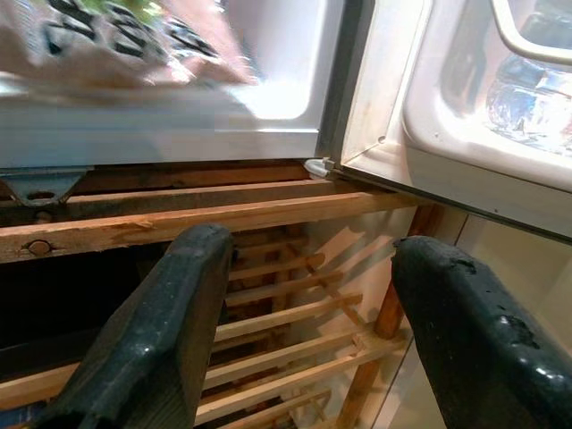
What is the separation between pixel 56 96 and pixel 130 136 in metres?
0.044

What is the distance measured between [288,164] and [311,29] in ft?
0.340

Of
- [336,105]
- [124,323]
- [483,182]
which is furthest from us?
[336,105]

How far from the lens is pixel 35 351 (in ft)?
0.911

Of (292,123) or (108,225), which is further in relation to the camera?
(292,123)

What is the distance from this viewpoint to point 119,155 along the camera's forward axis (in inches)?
8.93

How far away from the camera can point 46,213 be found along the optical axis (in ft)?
0.612

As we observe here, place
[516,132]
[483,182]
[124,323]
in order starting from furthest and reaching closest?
[483,182], [516,132], [124,323]

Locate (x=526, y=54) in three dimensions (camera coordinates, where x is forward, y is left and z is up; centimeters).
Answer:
(12.8, -8.7, 5.6)

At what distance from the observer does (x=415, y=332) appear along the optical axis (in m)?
0.089

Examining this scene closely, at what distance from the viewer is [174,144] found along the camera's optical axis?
0.784 ft

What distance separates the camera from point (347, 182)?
0.897 feet

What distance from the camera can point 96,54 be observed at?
0.201m

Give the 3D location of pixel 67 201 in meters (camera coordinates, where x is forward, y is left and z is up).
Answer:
(0.195, 0.118, 0.005)

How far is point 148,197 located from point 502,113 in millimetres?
190

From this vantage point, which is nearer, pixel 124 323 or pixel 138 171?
pixel 124 323

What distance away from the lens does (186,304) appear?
6.3 cm

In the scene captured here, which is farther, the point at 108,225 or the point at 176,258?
the point at 108,225

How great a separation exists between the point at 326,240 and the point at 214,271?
462 mm

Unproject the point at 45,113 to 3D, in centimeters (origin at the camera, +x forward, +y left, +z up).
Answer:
(20.0, 13.3, 5.4)

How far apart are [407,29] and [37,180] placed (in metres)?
0.221

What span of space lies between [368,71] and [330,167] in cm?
7.2

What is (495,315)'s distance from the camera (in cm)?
6.1
